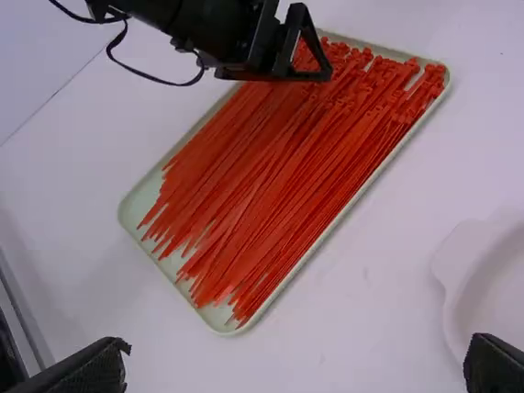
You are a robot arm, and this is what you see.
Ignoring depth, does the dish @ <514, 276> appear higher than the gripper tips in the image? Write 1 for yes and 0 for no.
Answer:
1.
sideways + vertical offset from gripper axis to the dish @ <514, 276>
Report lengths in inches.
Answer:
Go 6.8 in right and 3.5 in down.
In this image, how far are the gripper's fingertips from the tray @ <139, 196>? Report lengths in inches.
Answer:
Distance is 16.9 in.
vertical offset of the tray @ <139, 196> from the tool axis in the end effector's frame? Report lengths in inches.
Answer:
Move the gripper 3.9 in down.
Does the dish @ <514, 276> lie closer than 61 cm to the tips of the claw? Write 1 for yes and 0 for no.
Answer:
1
